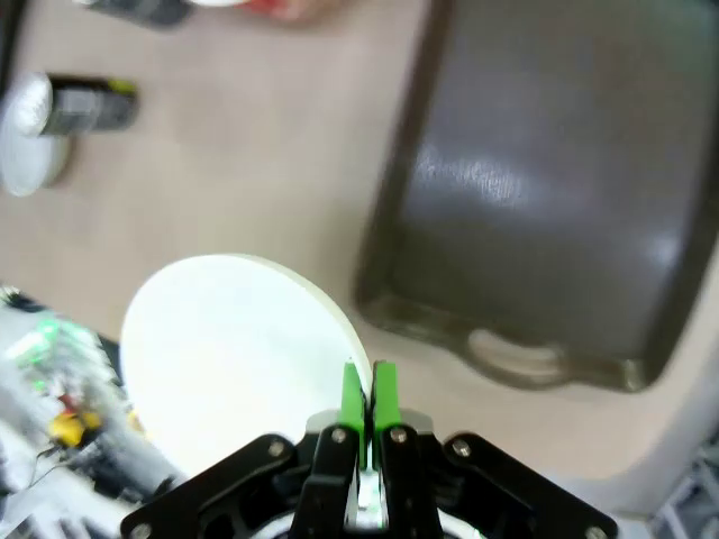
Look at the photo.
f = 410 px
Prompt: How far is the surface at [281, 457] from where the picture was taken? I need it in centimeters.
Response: 9.4 cm.

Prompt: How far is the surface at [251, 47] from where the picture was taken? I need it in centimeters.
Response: 28.7 cm.

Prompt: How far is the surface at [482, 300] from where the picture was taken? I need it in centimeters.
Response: 31.8 cm.

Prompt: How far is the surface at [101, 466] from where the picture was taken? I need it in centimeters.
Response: 65.2 cm.

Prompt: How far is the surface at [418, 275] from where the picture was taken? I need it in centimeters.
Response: 32.1 cm.

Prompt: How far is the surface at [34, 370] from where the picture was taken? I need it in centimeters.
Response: 57.4 cm.

